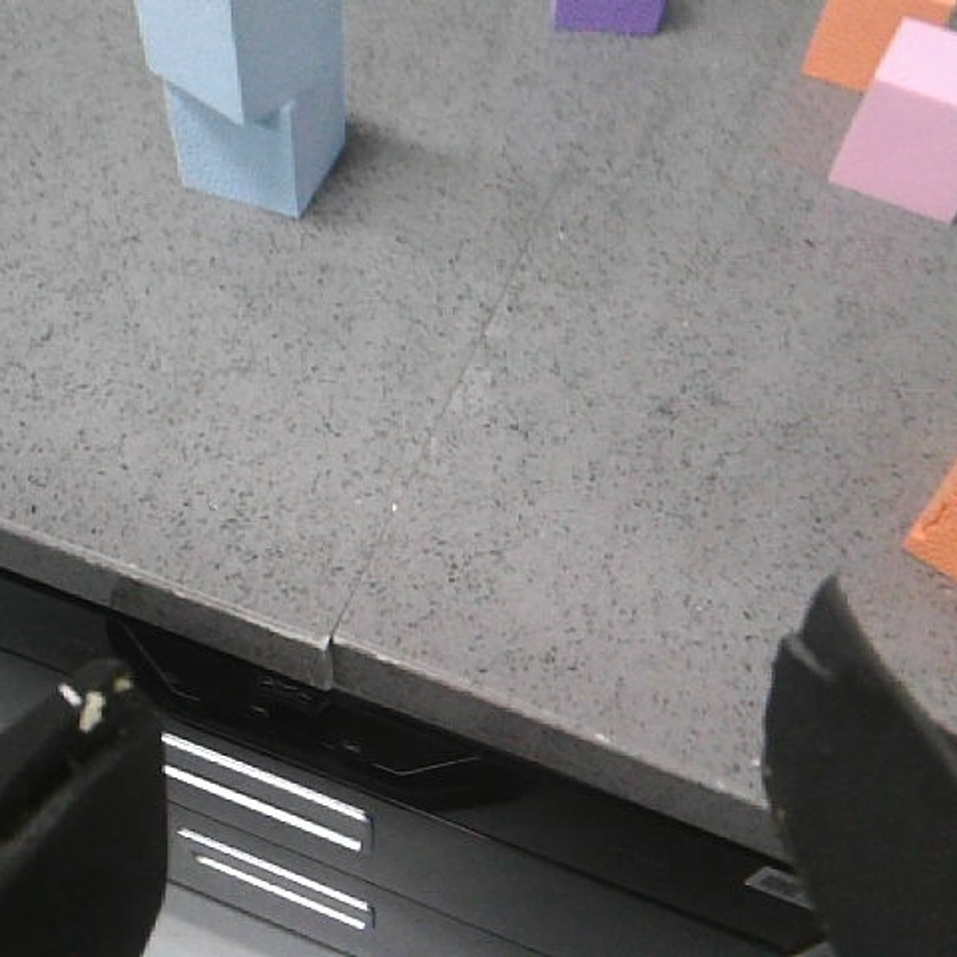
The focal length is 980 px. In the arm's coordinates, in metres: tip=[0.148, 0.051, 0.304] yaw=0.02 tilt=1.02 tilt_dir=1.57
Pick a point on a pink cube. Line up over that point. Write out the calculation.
Pink cube: at (946, 94)
Going straight down, the gripper lands: below the image
Error right in the image ≈ 0.228 m
Error up in the image ≈ 0.349 m
Image right, in the arm's axes = (cos(yaw), sin(yaw)) = (cos(0.02), sin(0.02)) = (1.000, 0.020)
Image up, in the arm's axes = (-sin(yaw), cos(yaw)) = (-0.020, 1.000)
Move = error right × image right + error up × image up = 0.228 × (1.000, 0.020) + 0.349 × (-0.020, 1.000) = (0.221, 0.354) m
Goal = tip + move = (0.148, 0.051) + (0.221, 0.354) = (0.369, 0.405) m
Length of the move = √(0.221² + 0.354²) = 0.417 m
Lined up already (within 0.02 m)? 0.417 ≥ 0.02, so no
